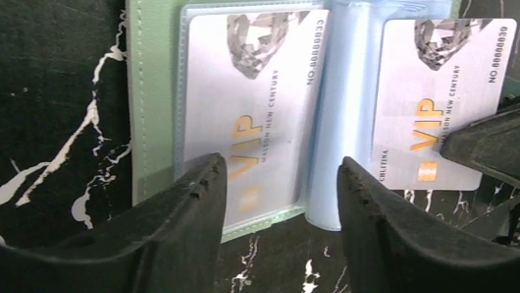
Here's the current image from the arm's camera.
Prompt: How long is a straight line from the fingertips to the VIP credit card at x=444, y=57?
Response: 8.3 centimeters

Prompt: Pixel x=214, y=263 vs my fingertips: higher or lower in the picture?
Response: lower

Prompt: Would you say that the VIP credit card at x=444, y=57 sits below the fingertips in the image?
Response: no

